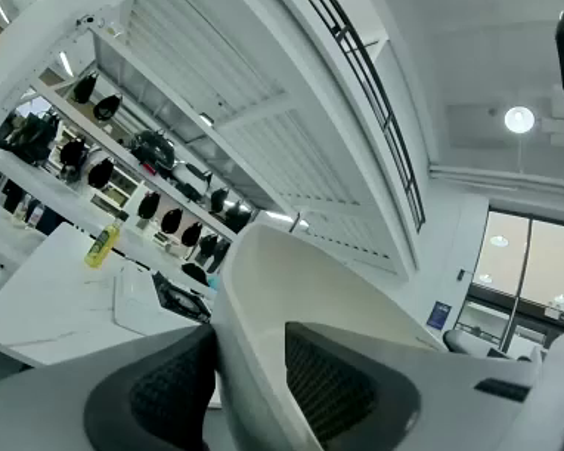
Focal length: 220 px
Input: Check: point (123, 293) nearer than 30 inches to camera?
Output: Yes.
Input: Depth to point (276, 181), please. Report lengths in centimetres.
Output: Roughly 402.1 centimetres from the viewpoint.
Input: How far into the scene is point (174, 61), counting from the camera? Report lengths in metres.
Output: Depth: 2.173 metres.
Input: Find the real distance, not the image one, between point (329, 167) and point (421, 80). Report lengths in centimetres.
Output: I'd say 230.0 centimetres.
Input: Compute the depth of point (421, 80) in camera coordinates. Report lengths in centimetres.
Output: About 301.8 centimetres from the camera.
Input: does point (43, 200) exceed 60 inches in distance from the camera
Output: No.
